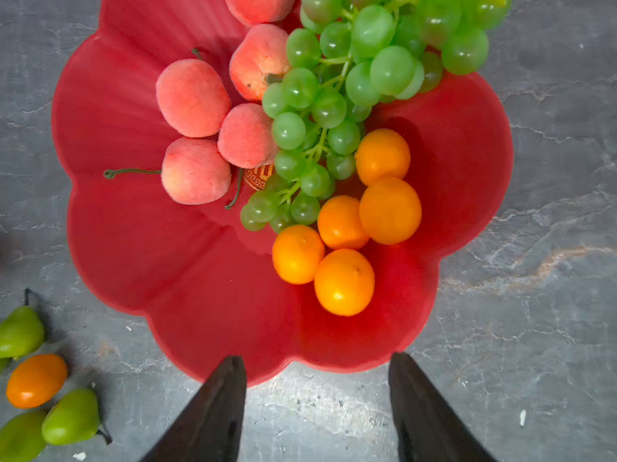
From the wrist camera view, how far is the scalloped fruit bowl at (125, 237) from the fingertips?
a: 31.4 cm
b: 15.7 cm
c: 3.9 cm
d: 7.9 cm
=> b: 15.7 cm
